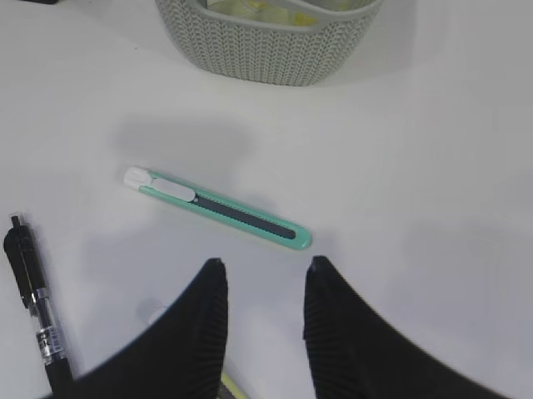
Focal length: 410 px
What depth would a depth sensor at the camera report for the basket @ (226,45)? In cm, please. Round it. Spell it out.
twenty-six centimetres
Sideways move to line up with the teal utility knife @ (172,190), please. In cm, please. Round it. Spell it out.
six centimetres left
The gripper should point straight at the basket @ (226,45). How far must it move in each in-plane direction? In cm, please. Round it. Spell it out.
two centimetres left, then five centimetres up
How much approach distance remains between the fingertips and the teal utility knife @ (172,190)? In cm, please. Round it. Spell it out.
fourteen centimetres
